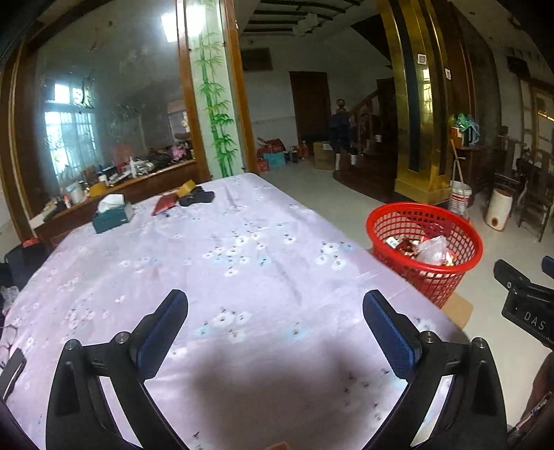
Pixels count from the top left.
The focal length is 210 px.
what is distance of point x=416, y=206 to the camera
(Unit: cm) Roughly 34.8 centimetres
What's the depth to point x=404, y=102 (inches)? Roughly 54.4 inches
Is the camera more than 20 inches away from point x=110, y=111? Yes
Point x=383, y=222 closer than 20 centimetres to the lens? No
